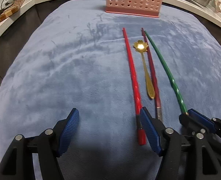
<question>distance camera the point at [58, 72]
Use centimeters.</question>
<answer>16.8 centimeters</answer>
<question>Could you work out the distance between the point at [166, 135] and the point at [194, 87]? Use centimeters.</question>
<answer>14.5 centimeters</answer>
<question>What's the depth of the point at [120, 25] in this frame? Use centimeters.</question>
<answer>24.8 centimeters</answer>
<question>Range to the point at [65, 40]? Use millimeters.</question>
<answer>212 millimeters</answer>
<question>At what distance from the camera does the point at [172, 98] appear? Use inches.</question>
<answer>6.1 inches</answer>
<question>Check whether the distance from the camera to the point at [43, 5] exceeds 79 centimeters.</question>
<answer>no</answer>
